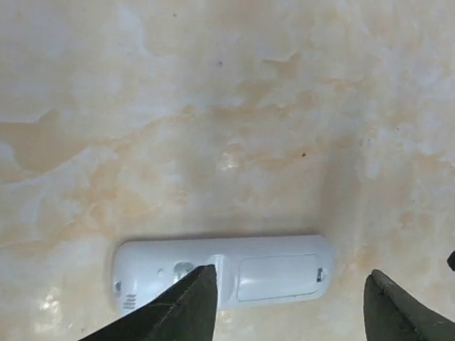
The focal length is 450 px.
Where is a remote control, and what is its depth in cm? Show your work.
Position in the image: (255, 275)
Edges: (112, 278), (333, 268)
Span in pixels = √((333 − 112)² + (278 − 268)²) = 221 px
Real span ≈ 14.2 cm
Depth = focal length × real span ÷ span in pixels = 450 × 14.2 ÷ 221 = 28.9 cm
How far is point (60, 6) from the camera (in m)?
0.218
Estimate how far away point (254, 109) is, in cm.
27.8
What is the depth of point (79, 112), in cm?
23.2
